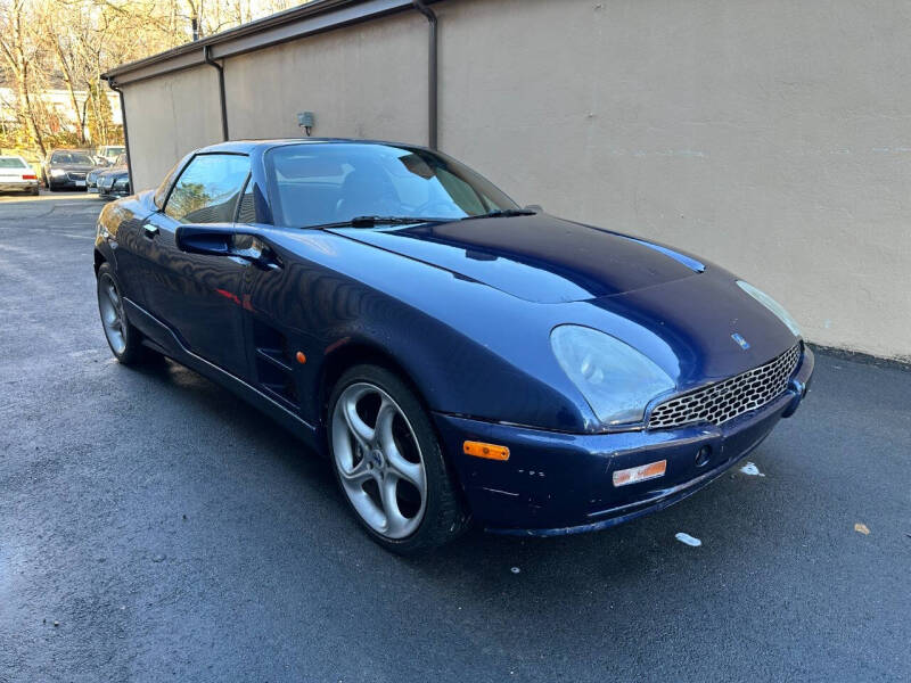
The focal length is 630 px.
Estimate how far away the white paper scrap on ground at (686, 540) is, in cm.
240.8
